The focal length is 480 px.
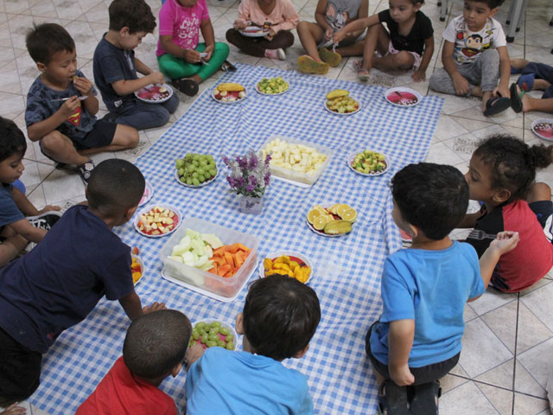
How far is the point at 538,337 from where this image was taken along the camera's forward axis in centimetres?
223

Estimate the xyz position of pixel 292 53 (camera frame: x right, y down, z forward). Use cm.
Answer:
(15, -141, 437)

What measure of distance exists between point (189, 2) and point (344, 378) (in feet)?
9.48

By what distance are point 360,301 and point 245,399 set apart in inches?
42.3

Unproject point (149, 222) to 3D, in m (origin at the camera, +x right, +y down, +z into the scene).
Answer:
(-0.70, 0.08, 2.62)

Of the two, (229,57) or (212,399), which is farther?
(229,57)

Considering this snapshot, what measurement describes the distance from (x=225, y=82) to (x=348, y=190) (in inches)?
63.8

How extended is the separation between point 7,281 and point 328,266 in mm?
1459

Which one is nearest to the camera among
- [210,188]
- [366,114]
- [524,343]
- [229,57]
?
[524,343]

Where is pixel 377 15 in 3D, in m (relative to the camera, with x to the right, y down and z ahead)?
(0.81, -1.55, 3.87)

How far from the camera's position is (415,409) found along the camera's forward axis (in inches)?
74.6

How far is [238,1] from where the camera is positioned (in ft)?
17.2

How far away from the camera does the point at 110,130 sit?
3.19 m

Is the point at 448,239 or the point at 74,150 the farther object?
the point at 74,150

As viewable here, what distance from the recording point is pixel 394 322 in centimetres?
162

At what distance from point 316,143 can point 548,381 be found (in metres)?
1.93

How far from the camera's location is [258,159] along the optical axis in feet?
8.79

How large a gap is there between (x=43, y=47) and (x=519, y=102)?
10.3 feet

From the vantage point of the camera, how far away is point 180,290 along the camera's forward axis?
7.83 ft

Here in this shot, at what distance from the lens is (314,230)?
8.64ft

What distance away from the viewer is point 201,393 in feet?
4.63

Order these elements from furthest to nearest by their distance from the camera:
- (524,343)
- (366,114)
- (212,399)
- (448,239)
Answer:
(366,114)
(524,343)
(448,239)
(212,399)

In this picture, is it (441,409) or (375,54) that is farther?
(375,54)
